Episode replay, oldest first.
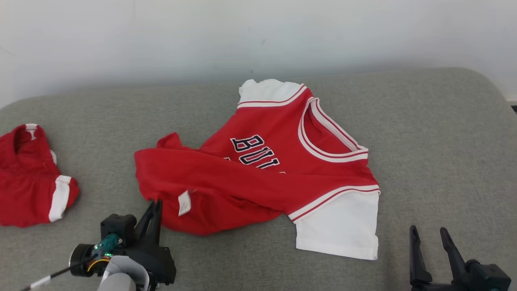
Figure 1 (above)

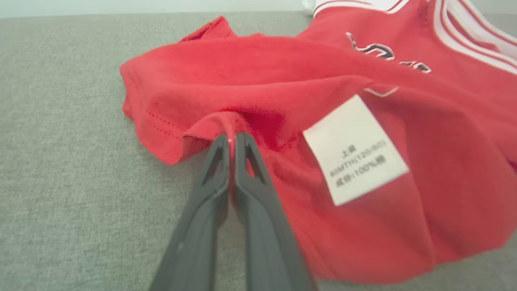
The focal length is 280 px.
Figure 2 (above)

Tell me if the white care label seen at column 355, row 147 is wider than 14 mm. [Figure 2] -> Yes
